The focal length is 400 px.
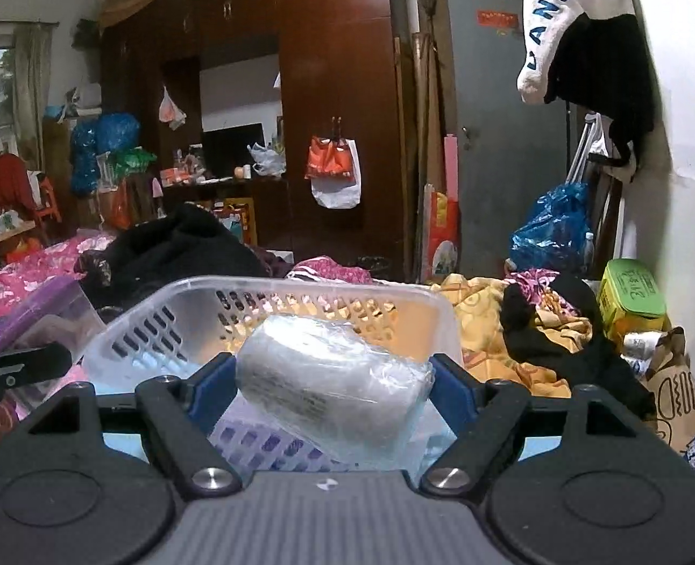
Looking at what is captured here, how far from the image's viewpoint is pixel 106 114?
8.694 feet

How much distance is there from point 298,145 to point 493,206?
1.312 metres

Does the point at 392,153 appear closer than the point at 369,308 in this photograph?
No

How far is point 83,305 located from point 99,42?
407.1 cm

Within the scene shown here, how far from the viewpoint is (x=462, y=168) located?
2410mm

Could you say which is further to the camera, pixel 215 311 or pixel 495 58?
pixel 495 58

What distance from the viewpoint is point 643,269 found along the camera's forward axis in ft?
3.160

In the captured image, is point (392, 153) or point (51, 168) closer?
point (392, 153)

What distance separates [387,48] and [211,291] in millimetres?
2163

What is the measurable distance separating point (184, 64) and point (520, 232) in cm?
282.3

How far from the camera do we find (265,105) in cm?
289.7

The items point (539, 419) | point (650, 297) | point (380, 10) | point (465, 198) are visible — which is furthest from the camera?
point (465, 198)

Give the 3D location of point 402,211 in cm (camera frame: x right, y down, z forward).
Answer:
(32.8, -42.5, 236.4)

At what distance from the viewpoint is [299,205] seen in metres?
2.570

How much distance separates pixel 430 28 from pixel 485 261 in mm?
1649

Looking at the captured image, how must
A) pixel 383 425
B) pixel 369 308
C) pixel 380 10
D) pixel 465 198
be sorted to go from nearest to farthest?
pixel 383 425 < pixel 369 308 < pixel 380 10 < pixel 465 198

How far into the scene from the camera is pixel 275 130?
2932 millimetres

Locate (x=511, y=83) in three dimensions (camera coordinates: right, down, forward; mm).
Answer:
(1035, -1227, 2128)

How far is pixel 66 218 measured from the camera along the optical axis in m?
2.803

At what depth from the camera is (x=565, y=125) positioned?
84.11 inches

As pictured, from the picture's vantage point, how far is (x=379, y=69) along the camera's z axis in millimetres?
2101

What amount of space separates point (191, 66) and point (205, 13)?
592mm

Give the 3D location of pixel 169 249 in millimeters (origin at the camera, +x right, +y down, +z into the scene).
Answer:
(-619, -110, 1302)
